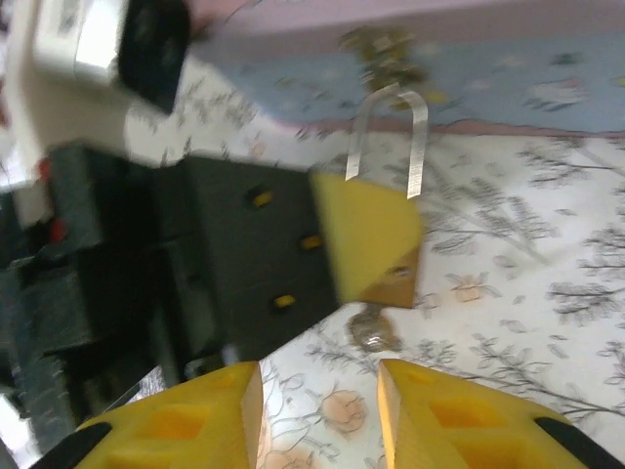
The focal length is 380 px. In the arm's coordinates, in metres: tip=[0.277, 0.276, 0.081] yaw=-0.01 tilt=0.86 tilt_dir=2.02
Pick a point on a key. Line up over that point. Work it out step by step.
Key: at (371, 329)
Where the gripper would land: (395, 369)
Offset right in the image ≈ -0.008 m
Offset up in the image ≈ 0.016 m
Image right, in the arm's axes = (cos(yaw), sin(yaw)) = (cos(-0.01), sin(-0.01)) = (1.000, -0.010)
Image up, in the arm's axes = (-sin(yaw), cos(yaw)) = (0.010, 1.000)
Move = offset right × image right + offset up × image up = -0.008 × (1.000, -0.010) + 0.016 × (0.010, 1.000) = (-0.008, 0.016) m
New position = tip + move = (0.277, 0.276) + (-0.008, 0.016) = (0.269, 0.292) m
Distance to move = √((-0.008)² + 0.016²) = 0.018 m
Lined up to begin with (within 0.02 m)? 0.018 < 0.02, so yes
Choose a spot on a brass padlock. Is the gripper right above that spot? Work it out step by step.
Brass padlock: at (395, 283)
Where the gripper would land: (395, 369)
Offset right in the image ≈ 0.013 m
Offset up in the image ≈ 0.027 m
Image right, in the arm's axes = (cos(yaw), sin(yaw)) = (cos(-0.01), sin(-0.01)) = (1.000, -0.010)
Image up, in the arm's axes = (-sin(yaw), cos(yaw)) = (0.010, 1.000)
Move = offset right × image right + offset up × image up = 0.013 × (1.000, -0.010) + 0.027 × (0.010, 1.000) = (0.013, 0.027) m
New position = tip + move = (0.277, 0.276) + (0.013, 0.027) = (0.290, 0.303) m
Distance to move = √(0.013² + 0.027²) = 0.030 m
Lined up (within 0.02 m)? 0.030 ≥ 0.02, so no
